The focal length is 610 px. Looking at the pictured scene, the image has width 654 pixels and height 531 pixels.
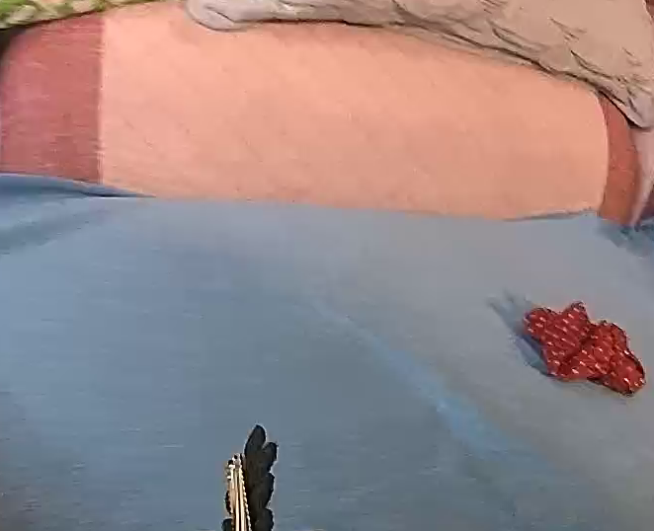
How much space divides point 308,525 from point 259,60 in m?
0.454

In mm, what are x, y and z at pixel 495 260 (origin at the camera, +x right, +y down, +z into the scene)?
(163, -9, 575)

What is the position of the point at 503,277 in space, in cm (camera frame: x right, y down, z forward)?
(16.2, 0.7, 54.3)

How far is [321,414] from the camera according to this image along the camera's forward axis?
31.9 centimetres

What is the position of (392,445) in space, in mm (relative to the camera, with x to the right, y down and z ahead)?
(36, 94, 309)

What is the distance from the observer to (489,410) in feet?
1.172

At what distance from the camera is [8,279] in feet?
1.186

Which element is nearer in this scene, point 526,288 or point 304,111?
point 526,288

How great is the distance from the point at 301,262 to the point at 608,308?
304 millimetres

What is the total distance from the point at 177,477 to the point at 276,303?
17.2 cm

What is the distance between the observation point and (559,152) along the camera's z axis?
0.730m

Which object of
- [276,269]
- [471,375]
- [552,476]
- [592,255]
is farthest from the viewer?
[592,255]

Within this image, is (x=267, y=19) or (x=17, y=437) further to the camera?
(x=267, y=19)

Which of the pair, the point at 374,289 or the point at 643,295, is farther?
the point at 643,295

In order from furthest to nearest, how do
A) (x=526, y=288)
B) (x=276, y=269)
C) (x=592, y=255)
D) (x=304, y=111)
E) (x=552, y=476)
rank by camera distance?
(x=592, y=255)
(x=304, y=111)
(x=526, y=288)
(x=276, y=269)
(x=552, y=476)

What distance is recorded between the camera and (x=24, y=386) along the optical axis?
11.03 inches

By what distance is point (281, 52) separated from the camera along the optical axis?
0.579 m

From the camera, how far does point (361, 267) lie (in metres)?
0.486

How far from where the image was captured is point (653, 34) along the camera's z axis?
2.577ft

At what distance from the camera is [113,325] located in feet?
1.133

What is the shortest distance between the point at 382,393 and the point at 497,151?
1.437 ft

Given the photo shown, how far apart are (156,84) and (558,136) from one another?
48.6 cm

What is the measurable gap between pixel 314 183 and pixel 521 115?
282 mm
